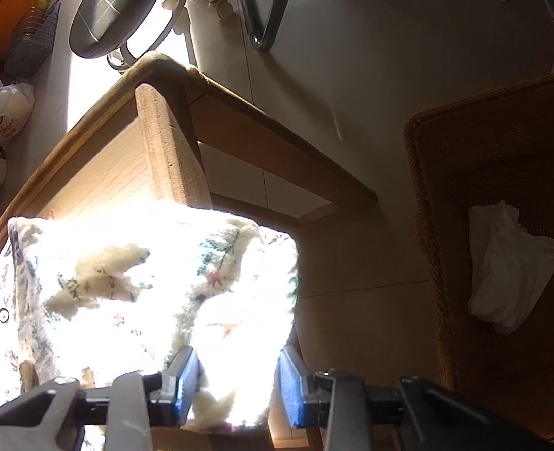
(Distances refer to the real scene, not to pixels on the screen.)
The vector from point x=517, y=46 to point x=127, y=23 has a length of 741mm.
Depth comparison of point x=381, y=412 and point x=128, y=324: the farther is point x=128, y=324.
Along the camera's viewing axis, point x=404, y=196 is 591mm out.
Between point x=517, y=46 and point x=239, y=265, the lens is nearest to point x=239, y=265.
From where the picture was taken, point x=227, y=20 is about 844mm away.
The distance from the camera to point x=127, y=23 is 666mm.
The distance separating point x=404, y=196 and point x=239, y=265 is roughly 479mm.
